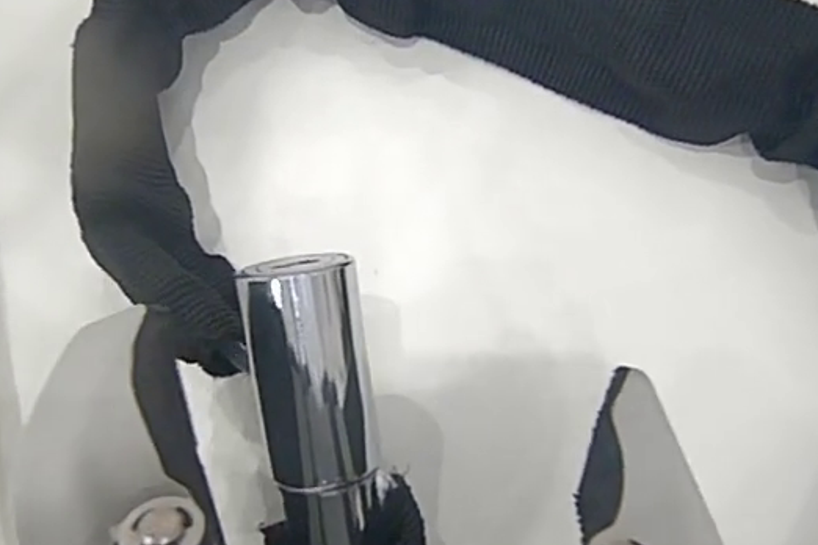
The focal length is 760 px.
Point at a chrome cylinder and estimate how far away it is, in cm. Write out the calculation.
Location: (304, 324)
Edge pixels: (262, 419), (371, 403)
Apparent span = √((371 - 262)² + (419 - 403)²) = 110 px
Actual span ≈ 1.7 cm
Depth = focal length · actual span / apparent span = 760 · 1.7 / 110 = 11.7 cm
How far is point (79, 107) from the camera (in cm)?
15.1
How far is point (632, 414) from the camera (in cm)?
11.3
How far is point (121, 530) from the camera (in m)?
0.090
